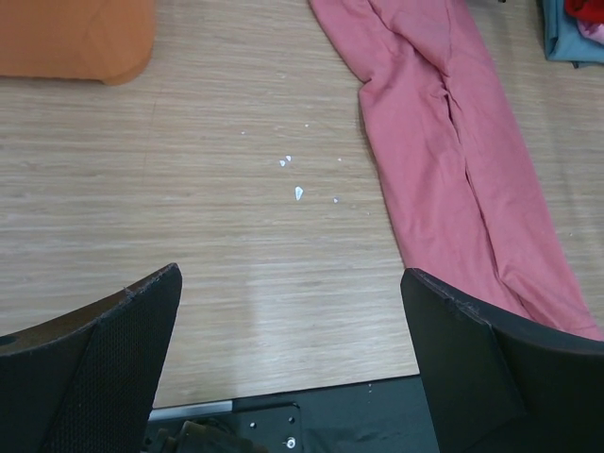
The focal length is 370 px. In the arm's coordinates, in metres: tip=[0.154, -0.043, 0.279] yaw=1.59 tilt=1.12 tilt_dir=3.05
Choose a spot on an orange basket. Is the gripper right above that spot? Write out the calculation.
Orange basket: pixel (76, 39)
Spot straight below the gripper: (243, 300)
Gap right in the picture ≈ -0.164 m
Gap up in the picture ≈ 0.224 m
Picture right, in the arm's axes = (cos(yaw), sin(yaw)) = (cos(1.59), sin(1.59)) = (-0.019, 1.000)
Picture up, in the arm's axes = (-sin(yaw), cos(yaw)) = (-1.000, -0.019)
Move = gap right × picture right + gap up × picture up = -0.164 × (-0.019, 1.000) + 0.224 × (-1.000, -0.019) = (-0.221, -0.168) m
Goal = tip + move = (0.154, -0.043) + (-0.221, -0.168) = (-0.067, -0.211) m
Distance to move = √((-0.221)² + (-0.168)²) = 0.278 m
Lined up (within 0.02 m)? 0.278 ≥ 0.02, so no
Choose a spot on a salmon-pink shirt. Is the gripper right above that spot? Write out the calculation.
Salmon-pink shirt: pixel (444, 124)
Spot straight below the gripper: (243, 300)
Gap right in the picture ≈ 0.263 m
Gap up in the picture ≈ 0.239 m
Picture right, in the arm's axes = (cos(yaw), sin(yaw)) = (cos(1.59), sin(1.59)) = (-0.019, 1.000)
Picture up, in the arm's axes = (-sin(yaw), cos(yaw)) = (-1.000, -0.019)
Move = gap right × picture right + gap up × picture up = 0.263 × (-0.019, 1.000) + 0.239 × (-1.000, -0.019) = (-0.244, 0.258) m
Goal = tip + move = (0.154, -0.043) + (-0.244, 0.258) = (-0.090, 0.215) m
Distance to move = √((-0.244)² + 0.258²) = 0.355 m
Lined up (within 0.02 m)? 0.355 ≥ 0.02, so no
